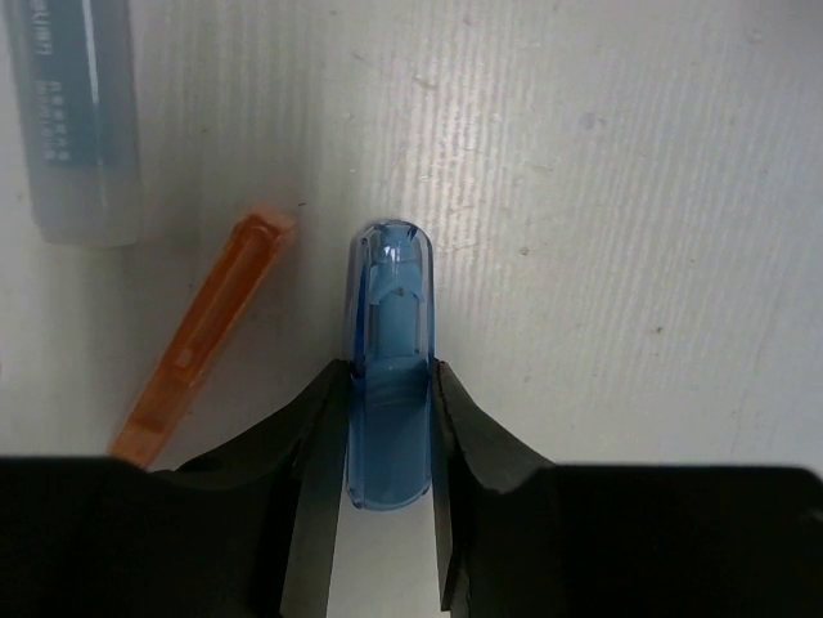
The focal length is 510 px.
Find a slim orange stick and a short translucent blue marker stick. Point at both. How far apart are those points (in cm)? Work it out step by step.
Slim orange stick: at (207, 340), depth ~ 12.8 cm
Short translucent blue marker stick: at (388, 296), depth ~ 13.8 cm
Offset in the image plane ~ 4.7 cm
Depth offset = 13.8 - 12.8 = 1.0 cm
Total distance = sqrt(offset in the image plane**2 + depth offset**2) = sqrt(4.7**2 + 1.0**2) = 4.8 cm
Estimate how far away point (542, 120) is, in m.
0.141
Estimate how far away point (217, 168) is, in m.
0.133
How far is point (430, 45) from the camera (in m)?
0.132
